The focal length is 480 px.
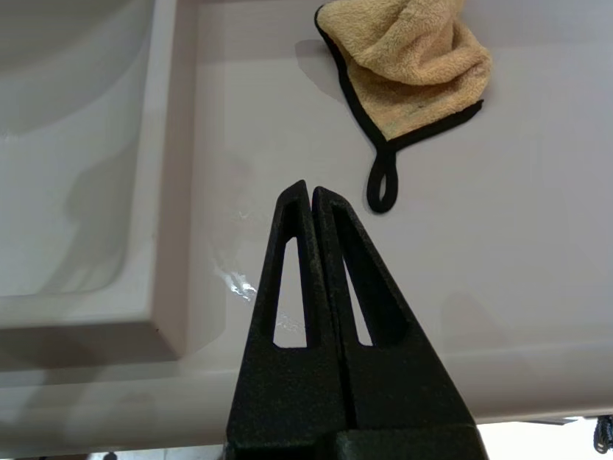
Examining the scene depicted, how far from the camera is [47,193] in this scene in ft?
1.078

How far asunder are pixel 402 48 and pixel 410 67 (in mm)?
13

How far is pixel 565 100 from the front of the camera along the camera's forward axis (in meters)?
0.351

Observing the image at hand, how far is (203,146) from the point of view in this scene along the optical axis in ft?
1.067

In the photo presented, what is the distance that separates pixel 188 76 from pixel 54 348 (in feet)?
0.662

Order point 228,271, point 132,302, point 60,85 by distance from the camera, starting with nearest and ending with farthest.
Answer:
point 132,302 < point 228,271 < point 60,85

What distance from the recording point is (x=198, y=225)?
0.964 feet

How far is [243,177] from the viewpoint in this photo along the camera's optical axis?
0.314m

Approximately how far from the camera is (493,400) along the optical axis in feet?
0.834

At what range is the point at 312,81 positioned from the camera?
14.10 inches

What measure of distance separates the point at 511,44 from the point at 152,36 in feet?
0.908

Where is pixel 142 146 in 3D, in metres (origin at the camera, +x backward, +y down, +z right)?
(-0.253, -0.046, -0.090)

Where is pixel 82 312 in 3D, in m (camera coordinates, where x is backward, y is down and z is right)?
(-0.211, 0.038, -0.102)

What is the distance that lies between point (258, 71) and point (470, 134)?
16.4 centimetres

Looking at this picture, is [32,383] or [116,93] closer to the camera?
[32,383]

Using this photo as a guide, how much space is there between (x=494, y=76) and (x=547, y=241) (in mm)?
141

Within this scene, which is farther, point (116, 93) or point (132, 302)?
point (116, 93)

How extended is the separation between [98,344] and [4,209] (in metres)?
0.169

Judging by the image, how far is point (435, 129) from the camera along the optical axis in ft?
1.092

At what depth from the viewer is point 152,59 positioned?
11.22 inches

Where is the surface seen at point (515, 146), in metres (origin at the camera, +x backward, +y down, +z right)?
(-0.330, -0.058, 0.143)

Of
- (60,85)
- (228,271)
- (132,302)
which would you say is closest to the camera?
(132,302)

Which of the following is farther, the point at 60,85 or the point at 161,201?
the point at 60,85
